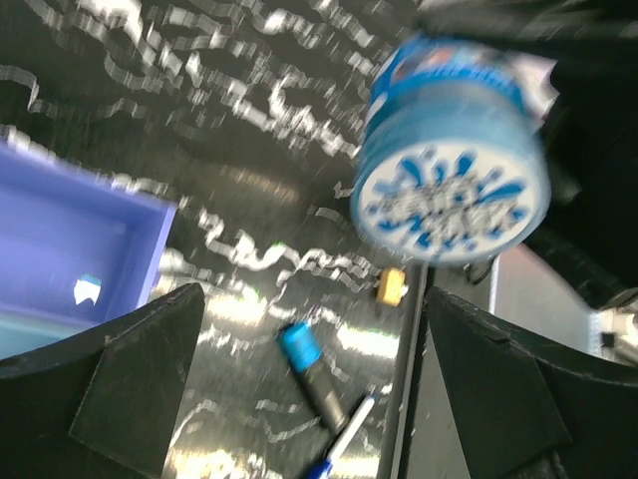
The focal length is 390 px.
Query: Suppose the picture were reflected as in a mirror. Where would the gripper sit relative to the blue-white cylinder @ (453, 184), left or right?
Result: Right.
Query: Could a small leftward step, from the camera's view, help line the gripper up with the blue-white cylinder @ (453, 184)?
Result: No.
